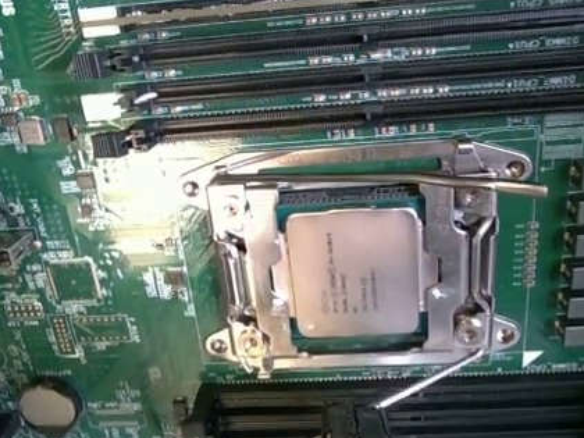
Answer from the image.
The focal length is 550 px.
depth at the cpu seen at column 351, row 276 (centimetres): 16.5
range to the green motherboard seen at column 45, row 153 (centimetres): 16.5
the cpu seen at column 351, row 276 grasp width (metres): 0.040
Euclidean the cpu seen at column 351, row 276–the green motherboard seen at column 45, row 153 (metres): 0.100
